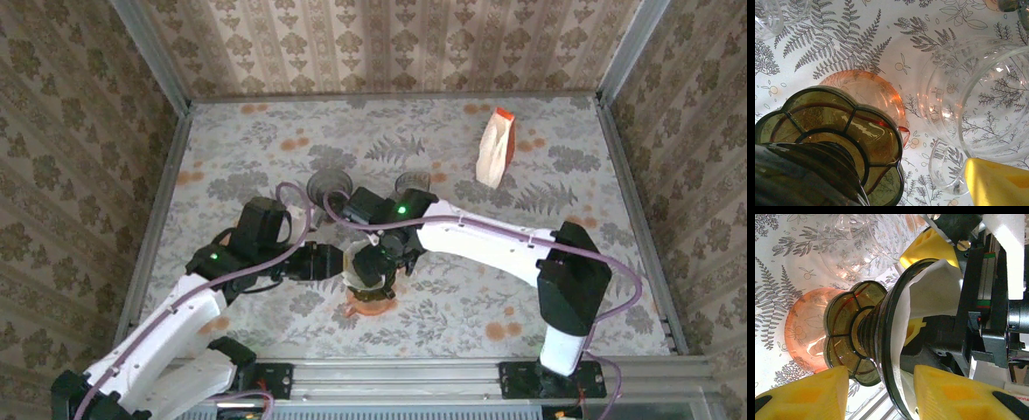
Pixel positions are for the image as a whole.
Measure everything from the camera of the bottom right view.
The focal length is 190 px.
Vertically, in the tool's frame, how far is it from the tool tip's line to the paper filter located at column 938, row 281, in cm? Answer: 3.5 cm up
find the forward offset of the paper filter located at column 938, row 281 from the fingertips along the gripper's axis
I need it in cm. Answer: 4.0 cm
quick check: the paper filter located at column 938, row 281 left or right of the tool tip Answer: Right
